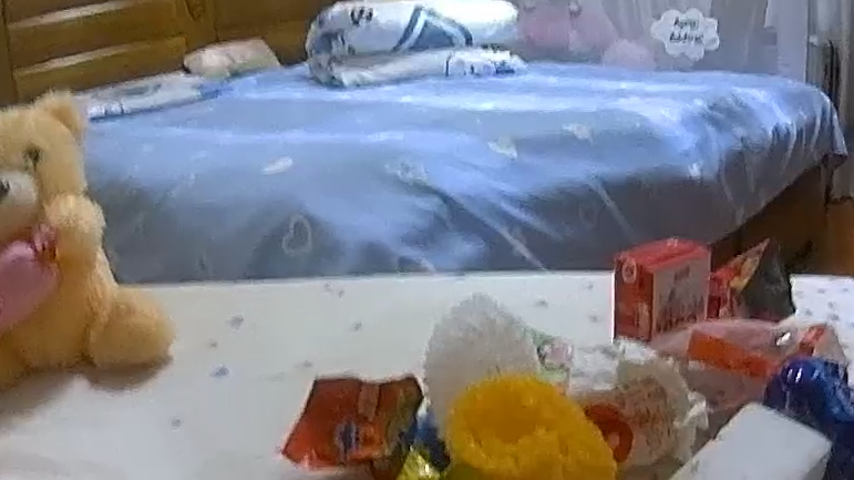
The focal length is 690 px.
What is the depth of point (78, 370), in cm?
44.1
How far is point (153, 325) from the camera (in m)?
0.44
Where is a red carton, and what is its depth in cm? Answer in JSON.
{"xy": [660, 282], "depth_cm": 34.6}
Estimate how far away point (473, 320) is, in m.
0.31
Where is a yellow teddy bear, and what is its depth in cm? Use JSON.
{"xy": [27, 282], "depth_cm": 38.6}
